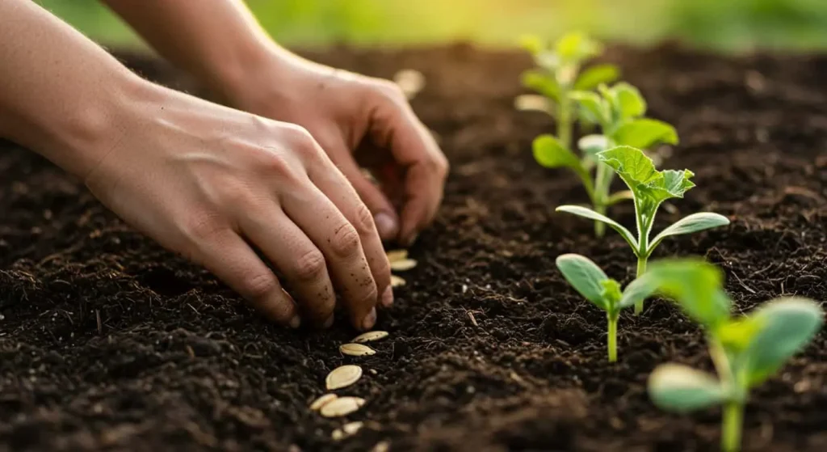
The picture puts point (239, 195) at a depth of 66.4 centimetres.
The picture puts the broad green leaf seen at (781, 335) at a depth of 55.7 centimetres.
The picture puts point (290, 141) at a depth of 69.0 centimetres.
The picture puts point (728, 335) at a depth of 55.0 centimetres.
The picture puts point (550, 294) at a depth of 75.9 centimetres.
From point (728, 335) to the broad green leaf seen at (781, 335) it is 2.5 centimetres.
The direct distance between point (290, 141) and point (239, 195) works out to 4.4 centimetres.
